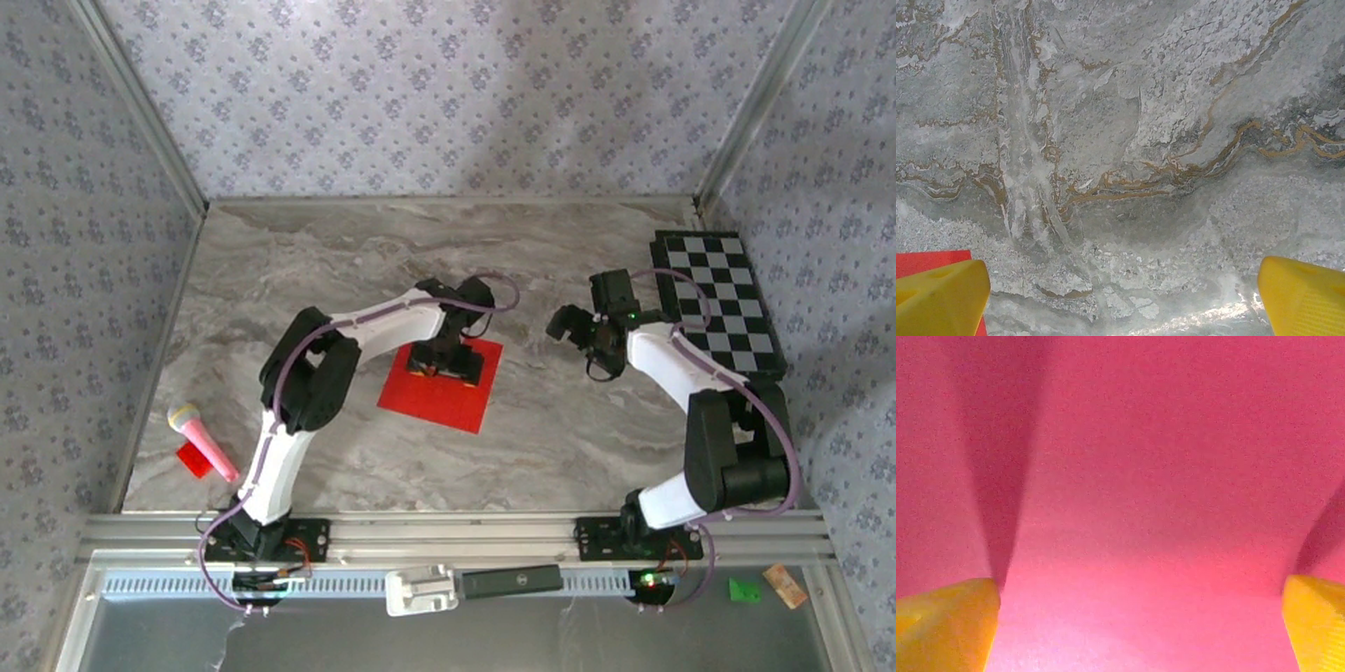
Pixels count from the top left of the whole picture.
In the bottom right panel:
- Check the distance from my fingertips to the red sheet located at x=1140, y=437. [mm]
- 46 millimetres from the fingertips.
